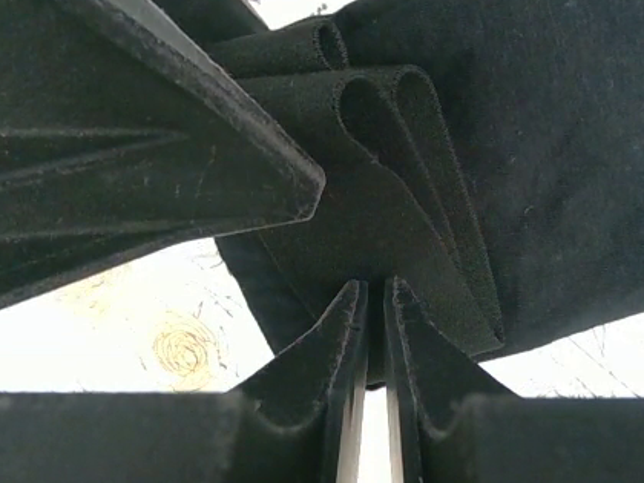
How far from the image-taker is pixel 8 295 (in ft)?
0.314

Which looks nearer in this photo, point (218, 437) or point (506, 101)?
point (218, 437)

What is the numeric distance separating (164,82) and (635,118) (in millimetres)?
106

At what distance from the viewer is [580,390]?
16.1cm

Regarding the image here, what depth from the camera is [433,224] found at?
138mm

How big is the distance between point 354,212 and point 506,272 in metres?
0.043

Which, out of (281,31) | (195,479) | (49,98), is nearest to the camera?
(195,479)

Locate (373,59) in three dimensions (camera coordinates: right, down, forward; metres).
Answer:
(0.013, -0.045, 0.146)

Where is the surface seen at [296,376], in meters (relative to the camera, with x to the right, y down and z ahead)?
(-0.003, 0.019, 0.088)

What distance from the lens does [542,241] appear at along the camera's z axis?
0.145 m

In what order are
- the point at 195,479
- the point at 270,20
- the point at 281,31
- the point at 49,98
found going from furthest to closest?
1. the point at 270,20
2. the point at 281,31
3. the point at 49,98
4. the point at 195,479

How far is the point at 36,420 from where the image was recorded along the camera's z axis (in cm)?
3.6

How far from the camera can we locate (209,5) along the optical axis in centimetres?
14.2

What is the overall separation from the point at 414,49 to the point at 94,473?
12.8cm

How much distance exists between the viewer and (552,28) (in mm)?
132

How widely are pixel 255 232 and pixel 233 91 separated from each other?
0.061 metres

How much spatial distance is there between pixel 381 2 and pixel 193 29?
46mm

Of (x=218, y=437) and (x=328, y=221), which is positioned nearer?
(x=218, y=437)

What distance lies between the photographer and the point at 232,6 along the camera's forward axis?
14.4 centimetres

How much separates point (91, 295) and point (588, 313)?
143mm

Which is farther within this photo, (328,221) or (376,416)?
(376,416)

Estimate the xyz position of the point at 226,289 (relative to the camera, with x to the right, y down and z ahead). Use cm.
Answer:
(-2.7, 1.4, 17.9)

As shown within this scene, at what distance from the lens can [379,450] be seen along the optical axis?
179mm
